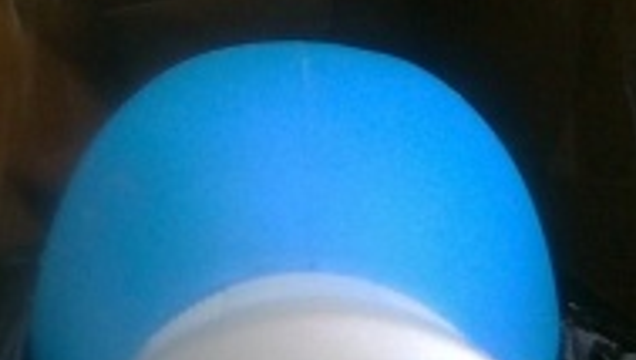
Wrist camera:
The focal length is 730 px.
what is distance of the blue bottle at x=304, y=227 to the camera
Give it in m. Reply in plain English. Measured from the camera, the blue bottle at x=304, y=227 is 0.07 metres away.
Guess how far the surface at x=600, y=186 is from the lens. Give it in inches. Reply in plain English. The z-distance from the camera to the surface at x=600, y=186 is 4 inches.
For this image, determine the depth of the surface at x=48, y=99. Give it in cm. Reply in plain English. Relative to the camera, the surface at x=48, y=99 sits at a depth of 15 centimetres.
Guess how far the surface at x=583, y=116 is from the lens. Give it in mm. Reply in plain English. Seen from the camera, the surface at x=583, y=116 lies at a depth of 107 millimetres.
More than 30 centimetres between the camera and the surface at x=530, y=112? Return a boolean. false
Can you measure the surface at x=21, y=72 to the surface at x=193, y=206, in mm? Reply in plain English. The distance of the surface at x=21, y=72 from the surface at x=193, y=206 is about 75 millimetres.
